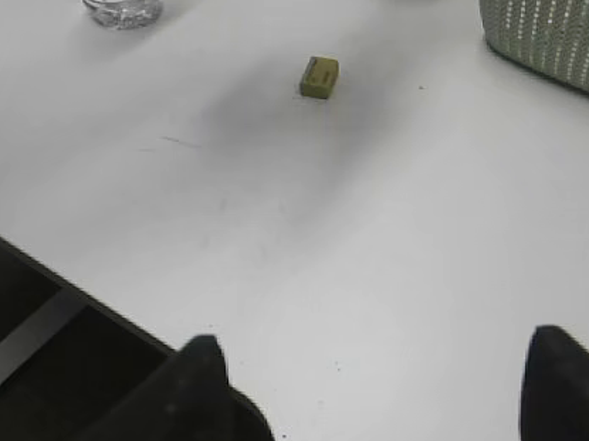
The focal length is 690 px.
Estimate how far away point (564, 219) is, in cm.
44.1
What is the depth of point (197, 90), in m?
0.511
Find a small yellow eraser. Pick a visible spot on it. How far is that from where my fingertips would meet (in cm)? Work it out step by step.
Where the fingertips would meet: pixel (380, 386), depth ≈ 12.1 cm
Small yellow eraser: pixel (321, 74), depth ≈ 50.4 cm
Forward = object depth - fingertip depth = 50.4 - 12.1 = 38.3 cm
Right of the fingertips ≈ -4.6 cm
Down from the fingertips ≈ -14.6 cm
Straight-line distance = sqrt(forward^2 + right^2 + down^2) = sqrt(38.3^2 + (-4.6)^2 + (-14.6)^2) = 41.2 cm
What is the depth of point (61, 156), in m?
0.468
